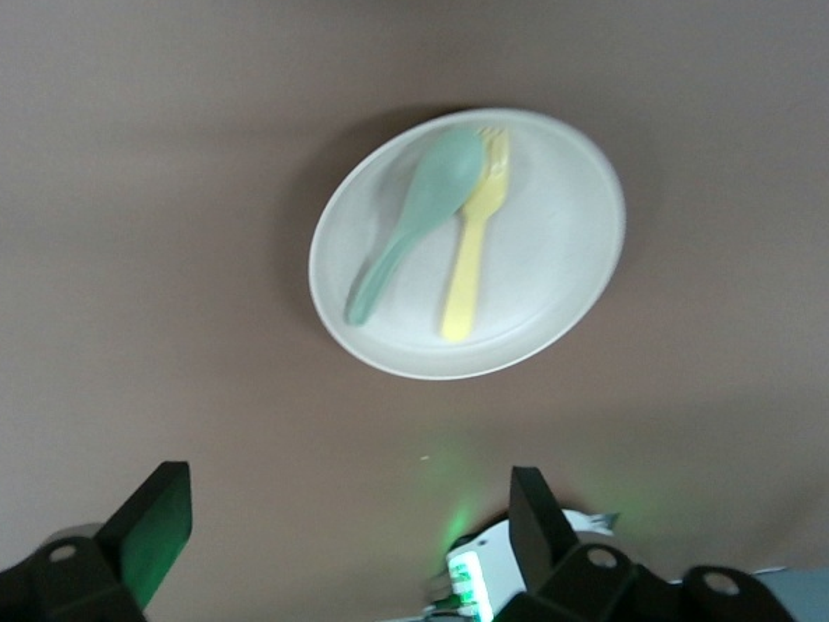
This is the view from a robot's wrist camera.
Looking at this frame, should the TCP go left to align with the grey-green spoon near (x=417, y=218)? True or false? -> false
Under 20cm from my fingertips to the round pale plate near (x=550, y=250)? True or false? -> false
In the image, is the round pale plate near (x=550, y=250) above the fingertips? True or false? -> true
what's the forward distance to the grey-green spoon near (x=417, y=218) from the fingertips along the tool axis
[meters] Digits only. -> 0.170
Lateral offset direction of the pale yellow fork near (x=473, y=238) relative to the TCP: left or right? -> right
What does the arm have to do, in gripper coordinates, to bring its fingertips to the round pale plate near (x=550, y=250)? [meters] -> 0.123 right, then 0.072 up, then 0.217 forward
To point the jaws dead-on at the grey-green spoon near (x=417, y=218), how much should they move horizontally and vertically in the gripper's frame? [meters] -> 0.029 right, then 0.092 up
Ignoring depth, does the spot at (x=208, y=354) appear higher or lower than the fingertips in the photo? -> higher
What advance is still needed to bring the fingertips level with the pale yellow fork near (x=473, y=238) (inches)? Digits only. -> 7.8
